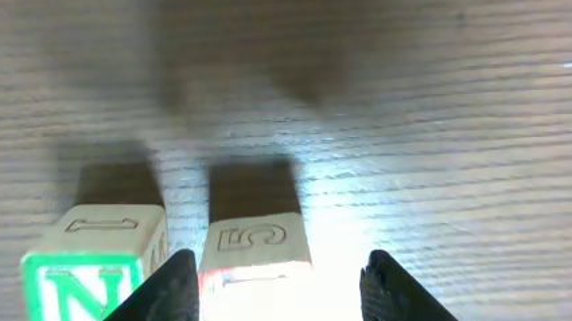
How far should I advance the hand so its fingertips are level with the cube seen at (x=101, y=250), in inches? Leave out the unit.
0.5
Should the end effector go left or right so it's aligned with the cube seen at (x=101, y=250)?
left
